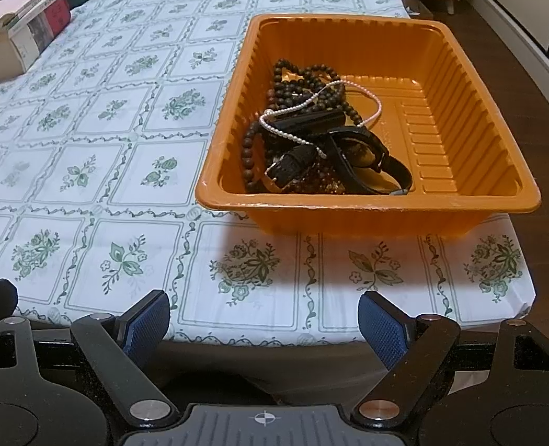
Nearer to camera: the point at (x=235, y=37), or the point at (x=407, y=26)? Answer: point at (x=407, y=26)
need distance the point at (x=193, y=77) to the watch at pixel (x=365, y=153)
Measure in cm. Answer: 24.6
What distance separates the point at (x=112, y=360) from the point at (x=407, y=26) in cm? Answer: 41.3
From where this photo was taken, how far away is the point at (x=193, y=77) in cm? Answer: 43.3
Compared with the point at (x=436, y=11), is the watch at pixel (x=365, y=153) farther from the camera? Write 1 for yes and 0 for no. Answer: 0
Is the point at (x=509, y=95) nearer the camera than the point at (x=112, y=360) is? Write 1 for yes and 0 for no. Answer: 0
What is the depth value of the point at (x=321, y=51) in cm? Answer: 39.4
